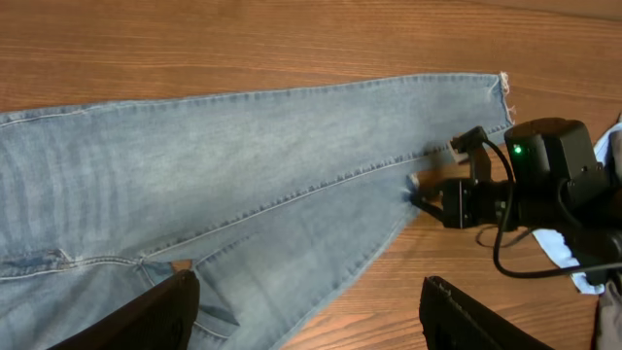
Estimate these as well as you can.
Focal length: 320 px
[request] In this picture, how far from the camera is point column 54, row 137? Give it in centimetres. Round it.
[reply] Roughly 43 centimetres
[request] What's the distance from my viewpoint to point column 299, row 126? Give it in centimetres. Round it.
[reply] Roughly 49 centimetres
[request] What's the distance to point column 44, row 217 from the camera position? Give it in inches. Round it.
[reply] Roughly 16 inches
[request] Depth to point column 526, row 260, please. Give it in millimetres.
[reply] Roughly 535 millimetres
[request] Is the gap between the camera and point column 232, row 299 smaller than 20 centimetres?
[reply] No
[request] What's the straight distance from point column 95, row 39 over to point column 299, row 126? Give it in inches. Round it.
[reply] Roughly 13 inches
